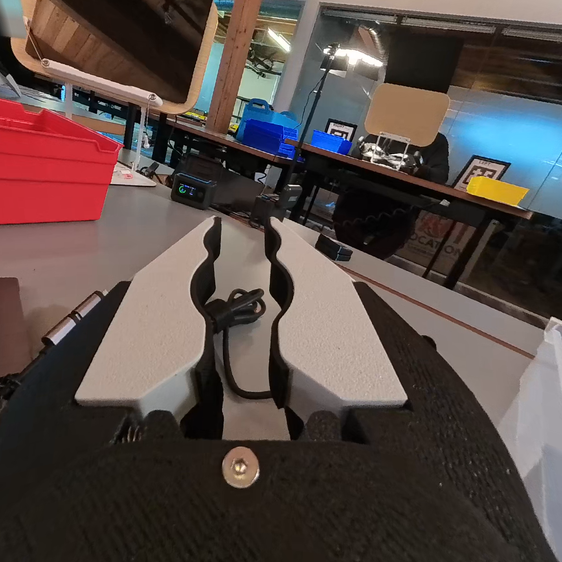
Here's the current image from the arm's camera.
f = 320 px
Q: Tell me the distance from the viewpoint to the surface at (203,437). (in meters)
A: I'd estimate 0.18 m.
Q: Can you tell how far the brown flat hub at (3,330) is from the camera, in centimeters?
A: It's roughly 18 cm from the lens.
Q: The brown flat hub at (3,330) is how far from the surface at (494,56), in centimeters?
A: I get 431 cm.
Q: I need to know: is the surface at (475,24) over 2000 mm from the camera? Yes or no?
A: Yes
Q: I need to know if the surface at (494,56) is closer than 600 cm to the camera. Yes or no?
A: Yes
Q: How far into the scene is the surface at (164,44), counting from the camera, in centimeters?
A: I'd estimate 52 cm.
